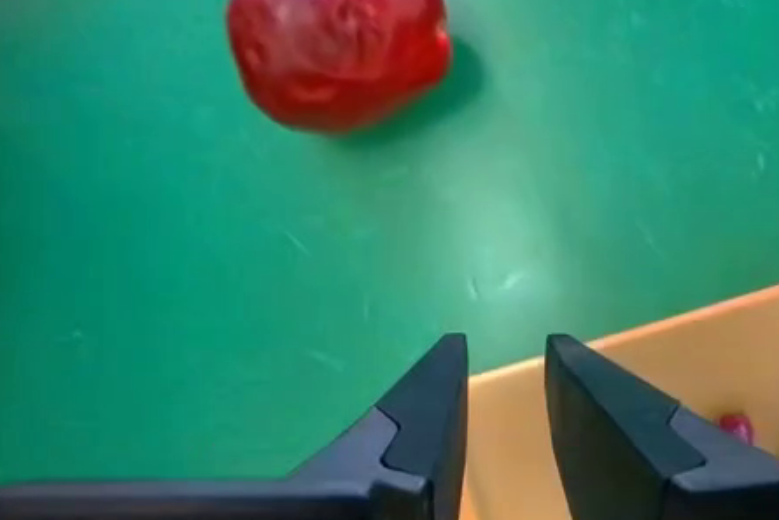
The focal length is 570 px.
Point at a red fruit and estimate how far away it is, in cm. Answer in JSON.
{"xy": [340, 44], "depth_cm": 20.2}
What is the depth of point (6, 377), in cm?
32.0
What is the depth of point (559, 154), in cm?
24.1
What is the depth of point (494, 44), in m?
0.251
